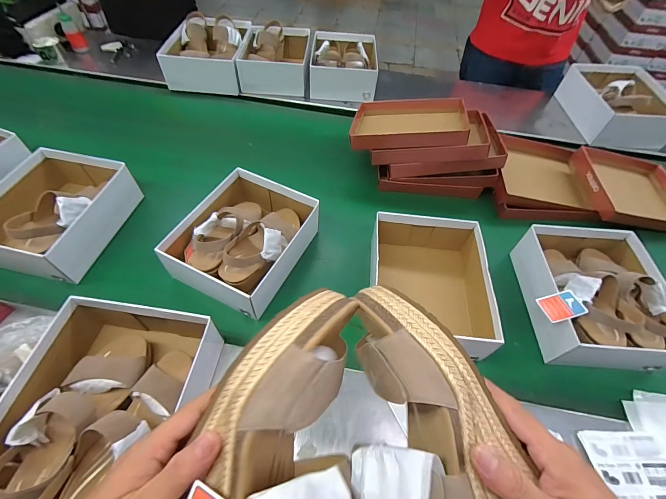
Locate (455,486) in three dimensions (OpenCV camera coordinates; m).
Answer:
(0.078, 0.151, 0.208)

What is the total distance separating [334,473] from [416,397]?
74mm

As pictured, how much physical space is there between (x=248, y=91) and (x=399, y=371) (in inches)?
44.48

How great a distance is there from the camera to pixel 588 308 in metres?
0.572

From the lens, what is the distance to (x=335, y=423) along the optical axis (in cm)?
53.2

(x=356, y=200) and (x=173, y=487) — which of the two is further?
(x=356, y=200)

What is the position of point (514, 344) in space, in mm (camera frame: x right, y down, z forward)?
(362, 190, 647)

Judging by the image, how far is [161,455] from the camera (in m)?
0.216

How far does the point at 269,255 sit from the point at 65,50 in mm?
1238

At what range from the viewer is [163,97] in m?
1.119

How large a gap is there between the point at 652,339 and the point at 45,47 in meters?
1.856

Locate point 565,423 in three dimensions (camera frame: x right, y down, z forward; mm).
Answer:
(388, 291, 543)

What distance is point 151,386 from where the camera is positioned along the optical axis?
51.9 cm

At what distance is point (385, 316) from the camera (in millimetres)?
259

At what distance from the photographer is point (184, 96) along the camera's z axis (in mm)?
1131

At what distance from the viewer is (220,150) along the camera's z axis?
98.1 centimetres

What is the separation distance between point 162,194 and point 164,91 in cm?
54.3

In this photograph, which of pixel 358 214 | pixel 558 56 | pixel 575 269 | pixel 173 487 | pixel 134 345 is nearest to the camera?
pixel 173 487

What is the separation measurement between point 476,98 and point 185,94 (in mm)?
1075

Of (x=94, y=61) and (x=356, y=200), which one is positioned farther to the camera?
(x=94, y=61)

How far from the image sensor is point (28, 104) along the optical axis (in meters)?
0.965

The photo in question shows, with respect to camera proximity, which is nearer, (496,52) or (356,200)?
(356,200)

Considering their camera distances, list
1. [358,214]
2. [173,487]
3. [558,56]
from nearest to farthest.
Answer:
[173,487] < [358,214] < [558,56]
